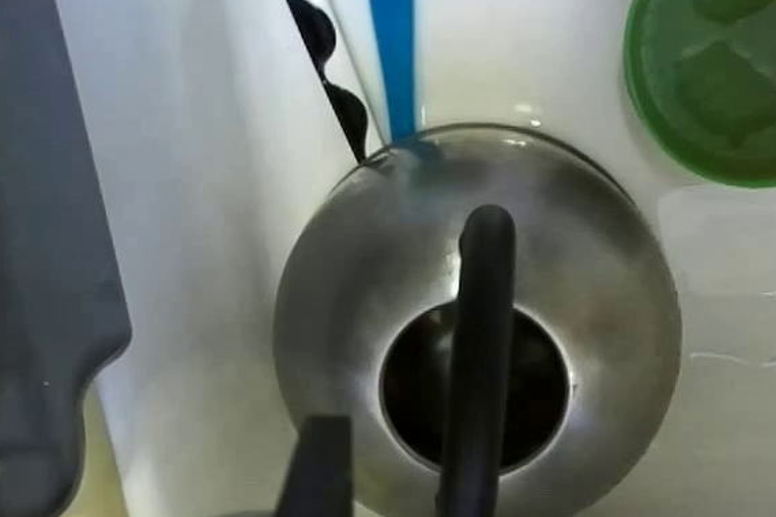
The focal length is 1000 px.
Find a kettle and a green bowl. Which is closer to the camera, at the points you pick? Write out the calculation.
Kettle: pixel (478, 306), depth ≈ 30.2 cm
Green bowl: pixel (775, 23), depth ≈ 42.8 cm
Compare the depths: 30.2 < 42.8
Closer to the camera: kettle
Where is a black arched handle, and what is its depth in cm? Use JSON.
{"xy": [466, 504], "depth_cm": 29.6}
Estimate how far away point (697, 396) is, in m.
0.52
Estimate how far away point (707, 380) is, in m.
0.52
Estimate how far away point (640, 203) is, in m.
0.49
